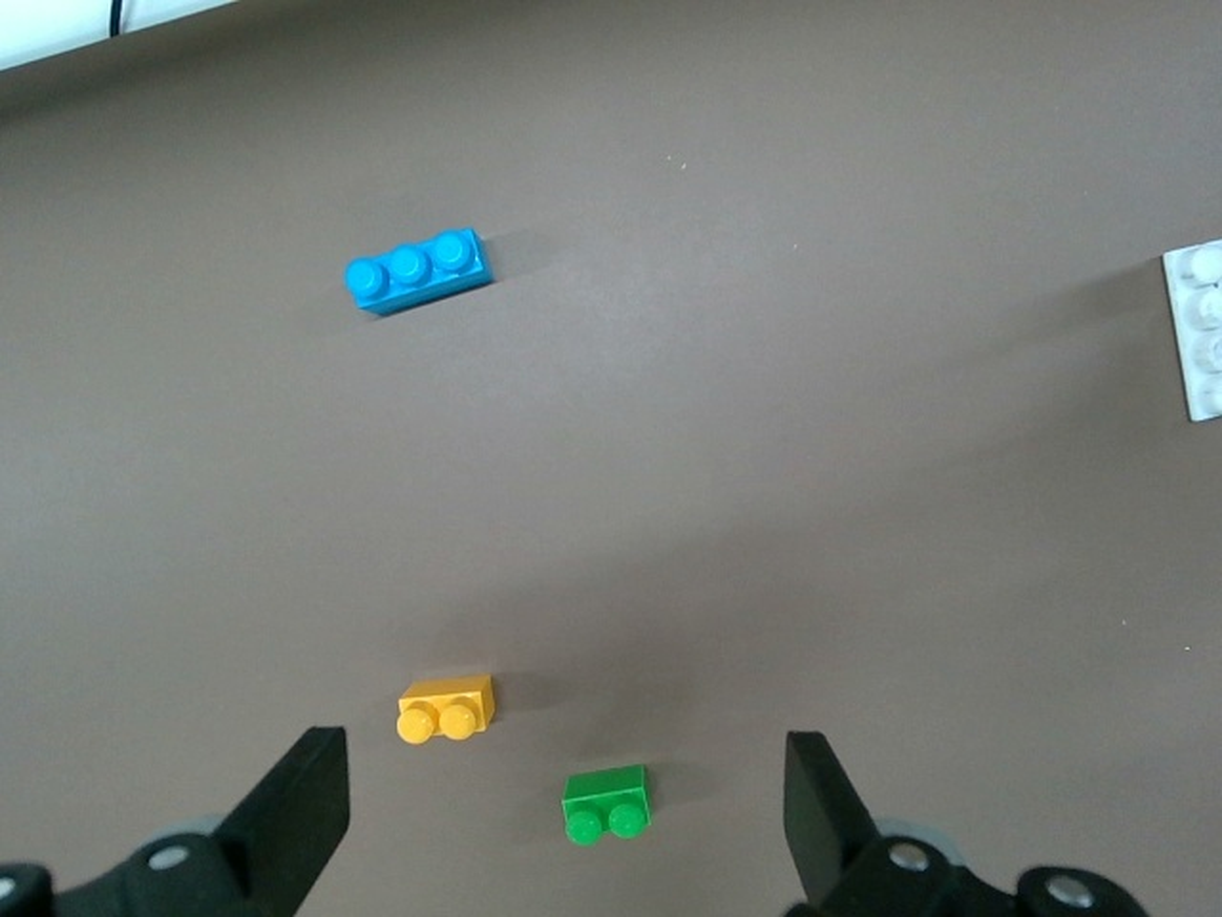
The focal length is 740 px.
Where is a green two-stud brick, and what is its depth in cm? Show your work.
Pixel: (604, 801)
Opposite edges: (563, 813), (648, 799)
Size in pixels = sqrt((648 - 563)^2 + (813 - 799)^2) = 86 px
Physical size: about 6.3 cm
Distance from the camera = focal length * physical size / size in pixels = 740 * 6.3 / 86 = 54.2 cm
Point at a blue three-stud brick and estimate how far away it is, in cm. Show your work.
Pixel: (443, 266)
Opposite edges: (353, 293), (484, 251)
Size in pixels = sqrt((484 - 353)^2 + (293 - 251)^2) = 138 px
Physical size: about 9.6 cm
Distance from the camera = focal length * physical size / size in pixels = 740 * 9.6 / 138 = 51.5 cm
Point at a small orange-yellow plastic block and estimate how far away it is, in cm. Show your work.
Pixel: (455, 707)
Opposite edges: (400, 715), (493, 705)
Size in pixels = sqrt((493 - 400)^2 + (715 - 705)^2) = 94 px
Physical size: about 6.7 cm
Distance from the camera = focal length * physical size / size in pixels = 740 * 6.7 / 94 = 52.7 cm
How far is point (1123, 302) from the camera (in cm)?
54.7
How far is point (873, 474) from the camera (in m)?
0.562
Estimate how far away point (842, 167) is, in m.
0.544
